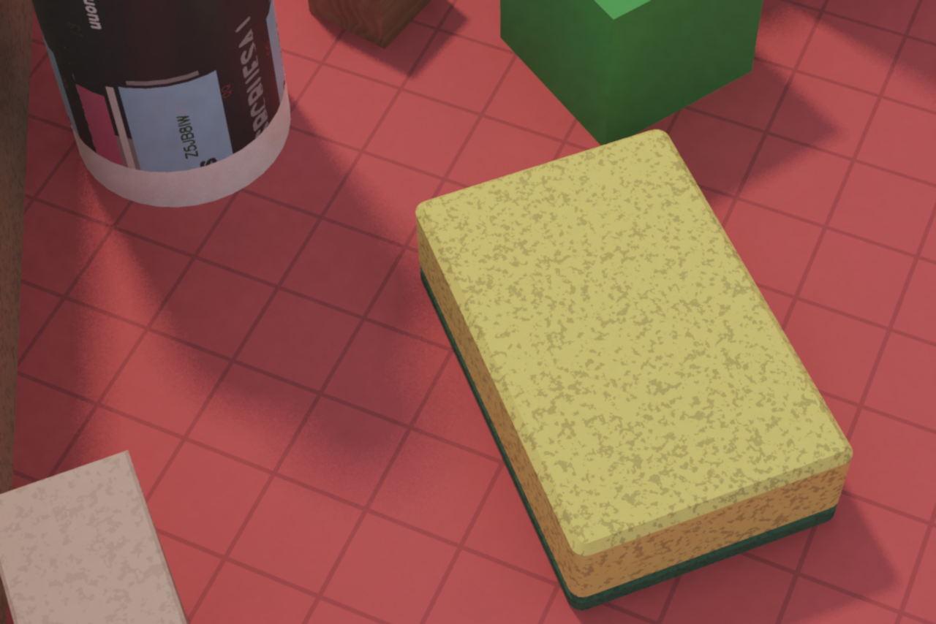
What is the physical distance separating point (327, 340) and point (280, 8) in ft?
0.39

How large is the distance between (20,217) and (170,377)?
6.6 cm

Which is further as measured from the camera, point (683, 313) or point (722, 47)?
point (722, 47)

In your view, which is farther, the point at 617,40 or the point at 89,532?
the point at 617,40

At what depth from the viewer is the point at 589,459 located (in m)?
0.40

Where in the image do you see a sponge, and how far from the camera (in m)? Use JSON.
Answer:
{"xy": [628, 368], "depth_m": 0.413}

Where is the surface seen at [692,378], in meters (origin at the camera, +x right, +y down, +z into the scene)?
(0.051, 0.015, 0.411)

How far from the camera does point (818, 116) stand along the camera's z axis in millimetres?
495

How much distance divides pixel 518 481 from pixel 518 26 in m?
0.14

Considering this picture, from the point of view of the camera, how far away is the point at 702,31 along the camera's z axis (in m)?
0.47

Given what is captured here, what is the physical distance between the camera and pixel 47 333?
1.507 feet

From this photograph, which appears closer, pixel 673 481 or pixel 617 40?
pixel 673 481

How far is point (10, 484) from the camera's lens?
432 millimetres

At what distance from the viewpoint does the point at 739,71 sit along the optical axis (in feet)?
1.64

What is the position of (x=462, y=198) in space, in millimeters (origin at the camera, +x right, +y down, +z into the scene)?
(-1, -28, 442)

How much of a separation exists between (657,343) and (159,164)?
0.14 metres

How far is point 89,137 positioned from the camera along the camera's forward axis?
0.47 m

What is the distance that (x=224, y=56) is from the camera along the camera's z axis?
0.44 metres
